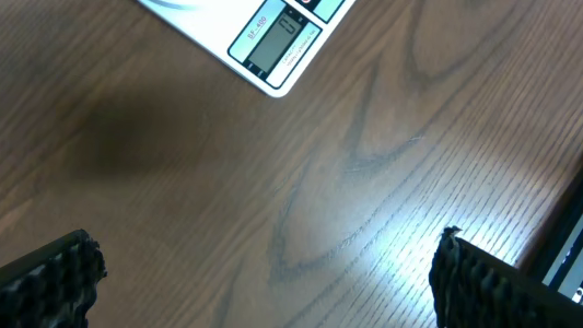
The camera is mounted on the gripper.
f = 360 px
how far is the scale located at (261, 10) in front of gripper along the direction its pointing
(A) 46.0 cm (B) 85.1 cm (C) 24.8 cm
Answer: C
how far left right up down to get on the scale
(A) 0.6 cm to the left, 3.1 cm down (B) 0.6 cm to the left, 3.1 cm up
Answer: B
